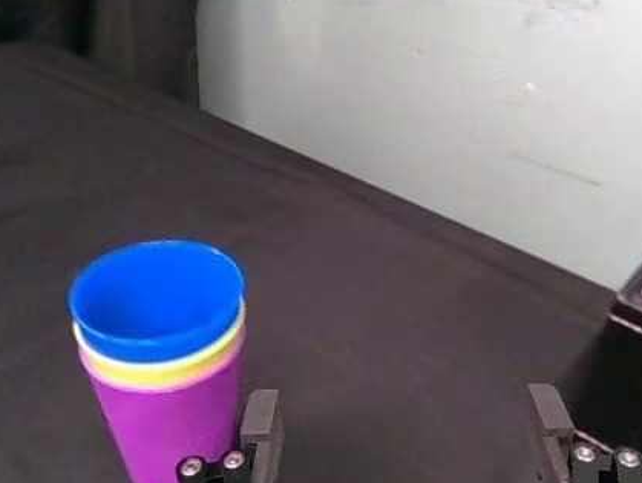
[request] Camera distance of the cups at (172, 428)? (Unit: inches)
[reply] Approximately 9.3 in.
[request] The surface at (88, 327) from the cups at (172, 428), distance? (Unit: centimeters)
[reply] roughly 5.2 cm
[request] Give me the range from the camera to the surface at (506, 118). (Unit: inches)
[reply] Close to 27.4 in.
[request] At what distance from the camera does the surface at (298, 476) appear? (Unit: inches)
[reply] The surface at (298, 476) sits about 11.3 in away.
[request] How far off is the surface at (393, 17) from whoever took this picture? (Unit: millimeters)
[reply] Estimated at 756 mm.
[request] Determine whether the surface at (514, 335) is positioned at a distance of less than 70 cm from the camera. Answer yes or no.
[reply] yes
